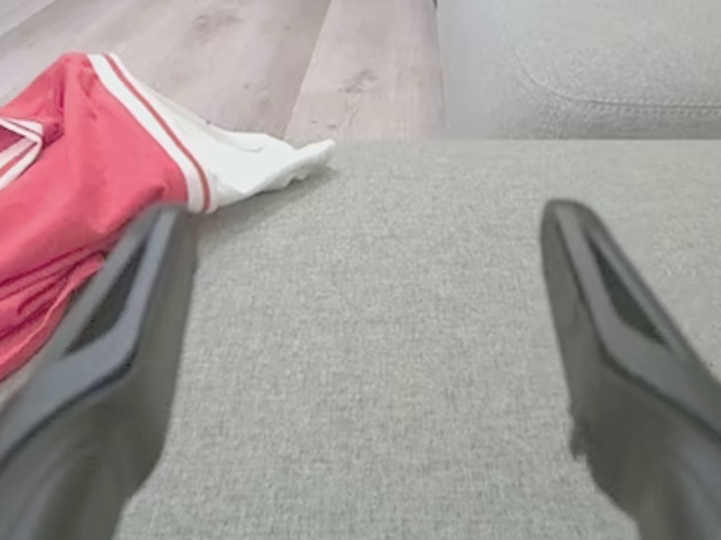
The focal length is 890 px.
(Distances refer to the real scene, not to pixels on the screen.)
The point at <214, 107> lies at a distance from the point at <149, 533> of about 1.37 m.
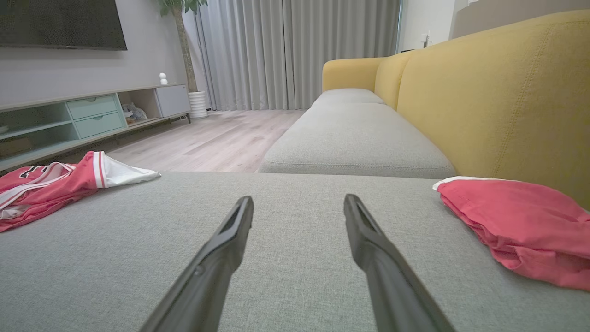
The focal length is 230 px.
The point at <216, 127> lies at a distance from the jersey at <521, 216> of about 2.79 m.
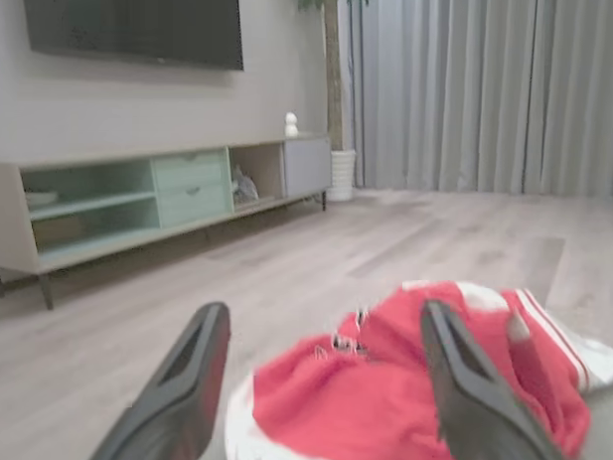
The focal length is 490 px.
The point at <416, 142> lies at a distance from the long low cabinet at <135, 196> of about 2.53 m.
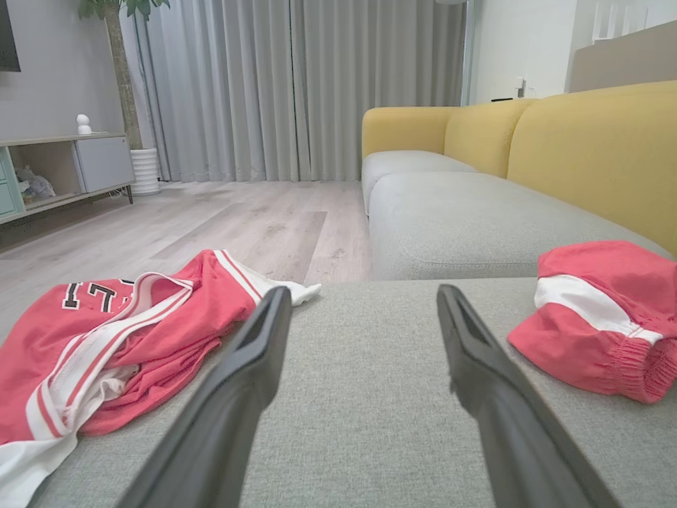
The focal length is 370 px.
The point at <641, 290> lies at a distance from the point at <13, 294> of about 1.82 m.
